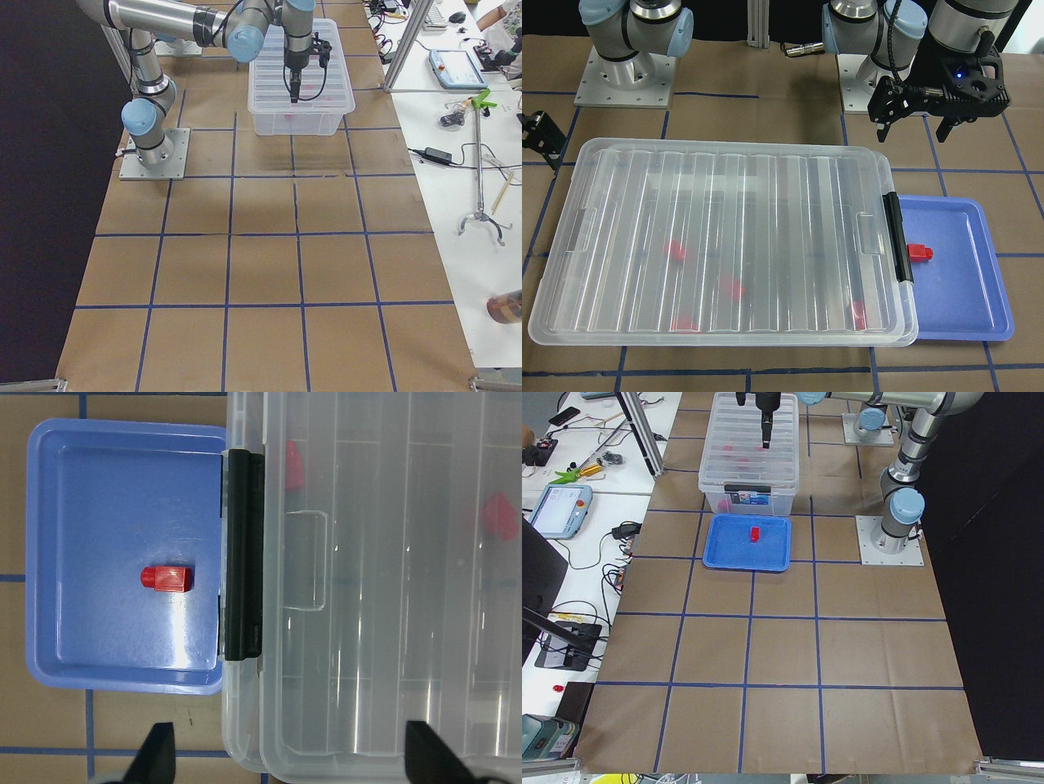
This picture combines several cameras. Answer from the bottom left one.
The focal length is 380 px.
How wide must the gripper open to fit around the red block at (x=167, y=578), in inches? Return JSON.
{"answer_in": 1.3}
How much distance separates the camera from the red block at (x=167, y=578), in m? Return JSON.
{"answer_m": 0.466}
